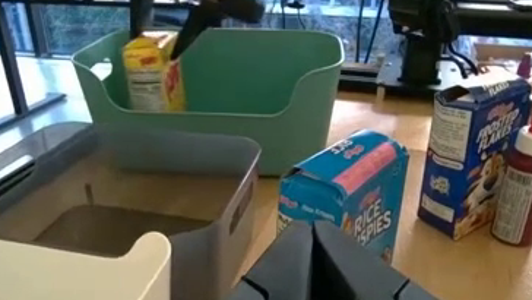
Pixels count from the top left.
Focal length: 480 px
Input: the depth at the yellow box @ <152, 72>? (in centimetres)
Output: approximately 49.7 centimetres
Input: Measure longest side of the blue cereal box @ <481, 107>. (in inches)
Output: approximately 5.3 inches
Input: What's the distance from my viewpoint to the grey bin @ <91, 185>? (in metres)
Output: approximately 0.445 metres
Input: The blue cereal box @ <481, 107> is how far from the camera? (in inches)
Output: approximately 13.7 inches
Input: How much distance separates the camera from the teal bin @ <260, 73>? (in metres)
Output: approximately 0.600 metres
